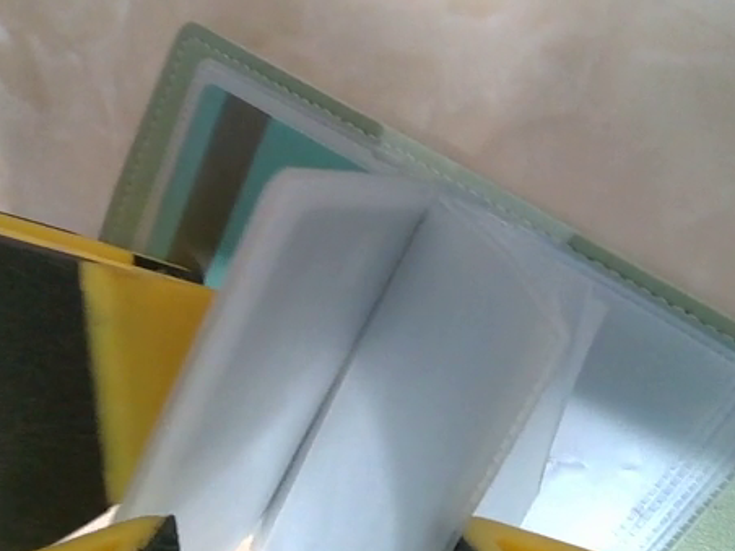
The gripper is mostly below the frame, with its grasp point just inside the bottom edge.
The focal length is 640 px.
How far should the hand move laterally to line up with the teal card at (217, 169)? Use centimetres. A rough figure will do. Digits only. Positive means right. -2
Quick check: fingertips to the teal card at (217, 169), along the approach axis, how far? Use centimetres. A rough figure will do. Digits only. 9
